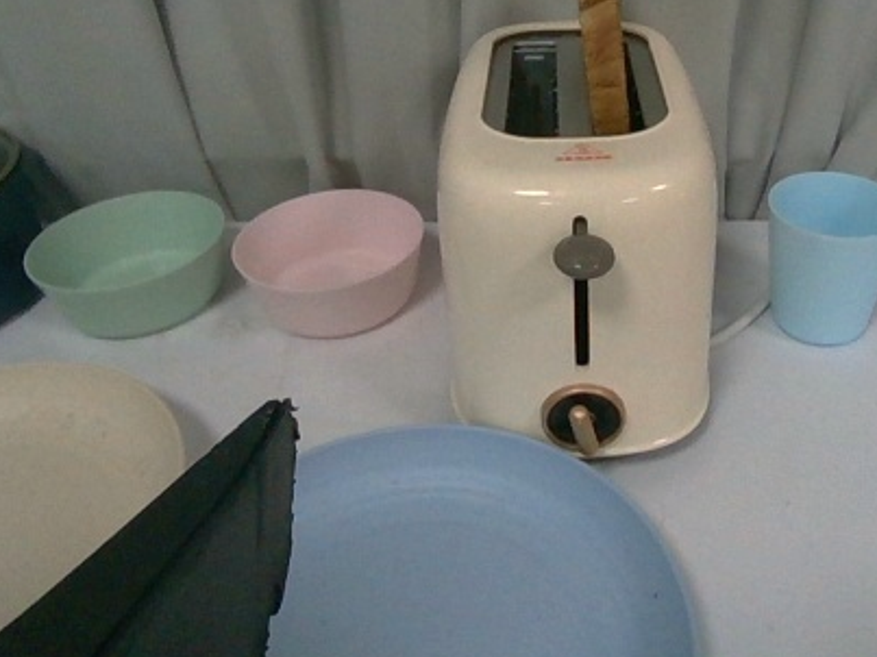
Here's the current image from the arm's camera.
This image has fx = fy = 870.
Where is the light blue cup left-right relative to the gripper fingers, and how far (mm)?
139 to the right
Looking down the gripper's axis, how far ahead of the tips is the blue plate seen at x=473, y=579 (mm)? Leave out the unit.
166
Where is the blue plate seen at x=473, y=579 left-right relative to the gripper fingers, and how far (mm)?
40 to the left
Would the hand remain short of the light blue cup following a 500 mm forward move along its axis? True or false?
false
